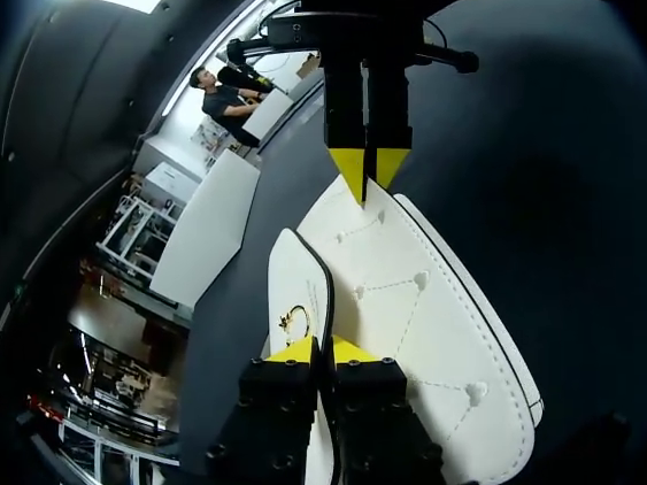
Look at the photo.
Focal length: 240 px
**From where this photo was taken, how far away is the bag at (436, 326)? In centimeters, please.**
About 8.3 cm

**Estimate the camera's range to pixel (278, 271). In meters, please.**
About 0.196 m

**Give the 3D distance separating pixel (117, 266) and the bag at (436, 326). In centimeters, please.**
About 339.6 cm

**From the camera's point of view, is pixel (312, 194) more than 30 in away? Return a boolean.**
False

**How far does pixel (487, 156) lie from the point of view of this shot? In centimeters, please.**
About 15.9 cm

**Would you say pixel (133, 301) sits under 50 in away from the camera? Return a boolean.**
False

